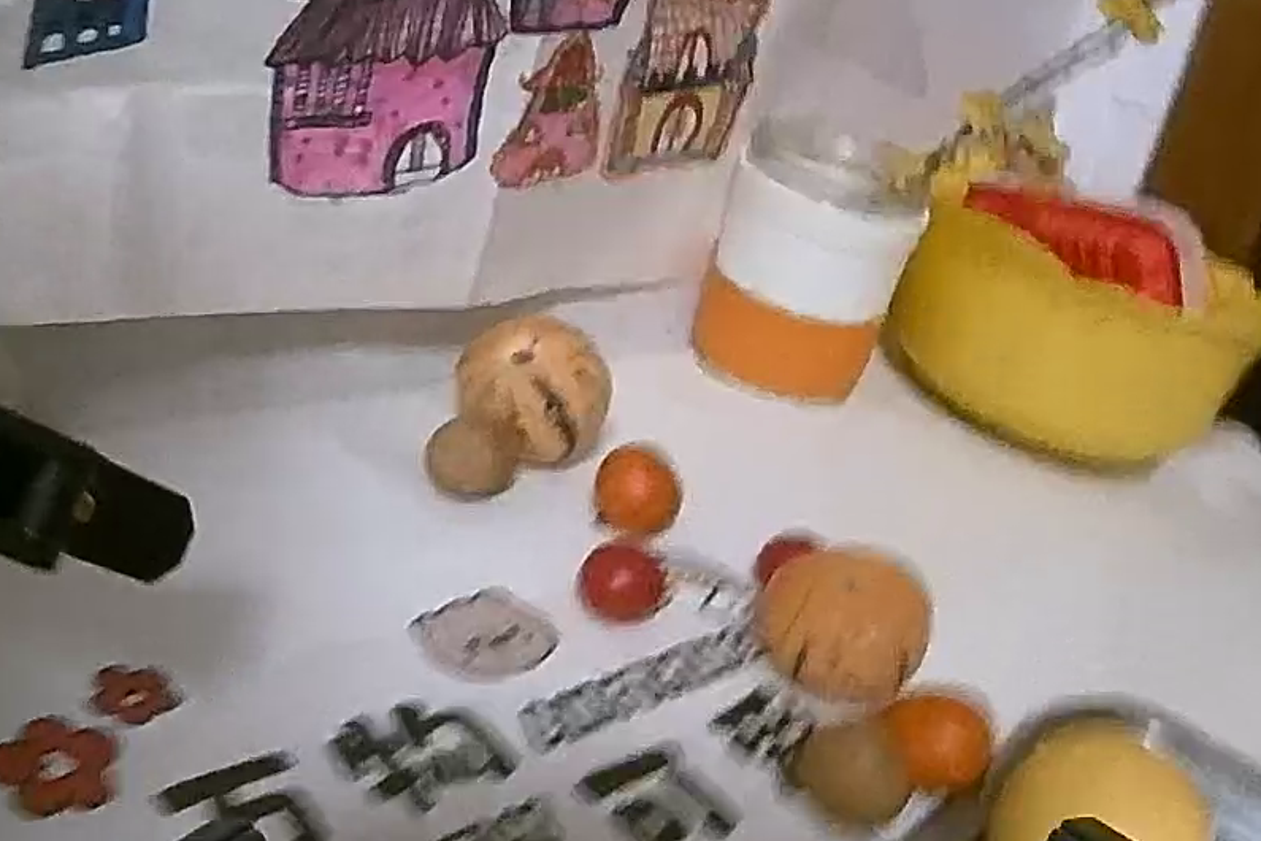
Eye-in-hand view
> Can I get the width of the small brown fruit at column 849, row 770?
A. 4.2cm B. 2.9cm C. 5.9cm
B
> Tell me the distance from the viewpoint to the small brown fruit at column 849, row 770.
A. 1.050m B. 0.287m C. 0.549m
B
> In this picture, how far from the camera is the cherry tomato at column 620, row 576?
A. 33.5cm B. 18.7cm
A
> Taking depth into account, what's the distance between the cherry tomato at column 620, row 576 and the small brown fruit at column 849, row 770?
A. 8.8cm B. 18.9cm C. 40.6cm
A
